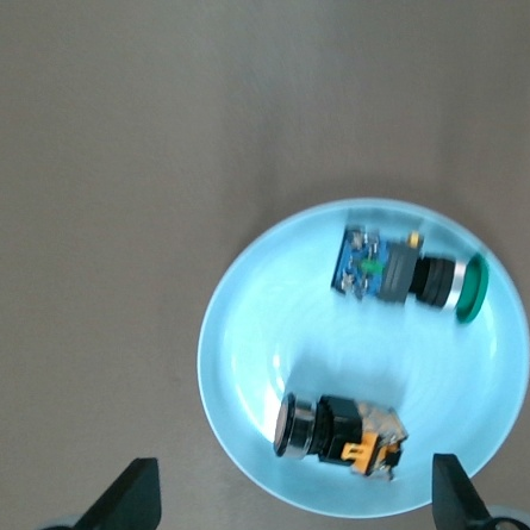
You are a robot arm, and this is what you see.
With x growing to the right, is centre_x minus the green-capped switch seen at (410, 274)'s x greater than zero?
No.
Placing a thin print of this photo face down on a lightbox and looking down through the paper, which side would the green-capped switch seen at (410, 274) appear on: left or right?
Left.
